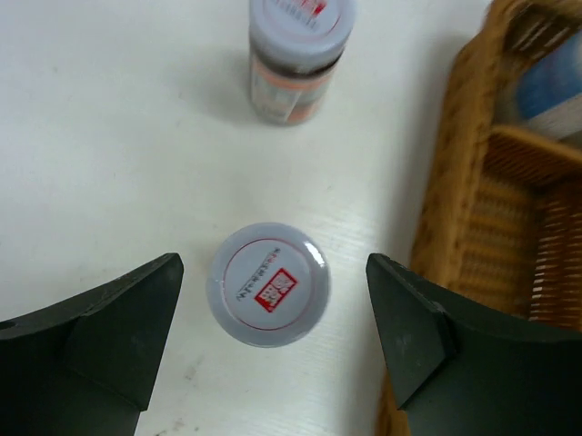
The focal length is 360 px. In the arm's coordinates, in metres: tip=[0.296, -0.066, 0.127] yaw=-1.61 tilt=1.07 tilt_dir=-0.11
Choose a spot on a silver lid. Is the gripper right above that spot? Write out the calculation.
Silver lid: at (267, 286)
Spot straight below the gripper: (268, 266)
Error right in the image ≈ 0.000 m
Error up in the image ≈ -0.010 m
Image right, in the arm's axes = (cos(yaw), sin(yaw)) = (cos(-1.61), sin(-1.61)) = (-0.039, -0.999)
Image up, in the arm's axes = (-sin(yaw), cos(yaw)) = (0.999, -0.039)
Move = error right · image right + error up · image up = 0.000 · (-0.039, -0.999) + (-0.010) · (0.999, -0.039) = (-0.010, 0.000) m
Goal = tip + move = (0.296, -0.066) + (-0.010, 0.000) = (0.286, -0.066) m
Length of the move = √((-0.010)² + 0.000²) = 0.010 m
Lined up (within 0.02 m)? 0.010 < 0.02, so yes
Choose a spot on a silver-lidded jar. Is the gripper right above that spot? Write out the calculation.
Silver-lidded jar: at (297, 36)
Spot straight below the gripper: (268, 266)
Error right in the image ≈ 0.016 m
Error up in the image ≈ 0.129 m
Image right, in the arm's axes = (cos(yaw), sin(yaw)) = (cos(-1.61), sin(-1.61)) = (-0.039, -0.999)
Image up, in the arm's axes = (-sin(yaw), cos(yaw)) = (0.999, -0.039)
Move = error right · image right + error up · image up = 0.016 · (-0.039, -0.999) + 0.129 · (0.999, -0.039) = (0.128, -0.021) m
Goal = tip + move = (0.296, -0.066) + (0.128, -0.021) = (0.424, -0.087) m
Length of the move = √(0.128² + (-0.021)²) = 0.130 m
Lined up (within 0.02 m)? 0.130 ≥ 0.02, so no
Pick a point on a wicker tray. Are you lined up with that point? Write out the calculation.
Wicker tray: at (497, 241)
Spot straight below the gripper: (268, 266)
Error right in the image ≈ 0.190 m
Error up in the image ≈ 0.026 m
Image right, in the arm's axes = (cos(yaw), sin(yaw)) = (cos(-1.61), sin(-1.61)) = (-0.039, -0.999)
Image up, in the arm's axes = (-sin(yaw), cos(yaw)) = (0.999, -0.039)
Move = error right · image right + error up · image up = 0.190 · (-0.039, -0.999) + 0.026 · (0.999, -0.039) = (0.019, -0.191) m
Goal = tip + move = (0.296, -0.066) + (0.019, -0.191) = (0.315, -0.257) m
Length of the move = √(0.019² + (-0.191)²) = 0.192 m
Lined up (within 0.02 m)? 0.192 ≥ 0.02, so no
